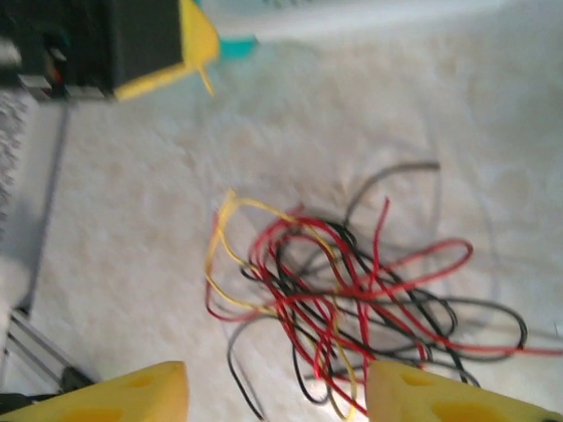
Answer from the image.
### Would moving the gripper 10 centimeters in its pointing direction leave it still before the white basket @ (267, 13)? (Y/N)
Y

### Report the horizontal and vertical correction that brings the gripper in line with the white basket. Reply in plain English.
For a straight-on approach to the white basket, shift the end effector 0.5 centimeters left and 8.8 centimeters up.

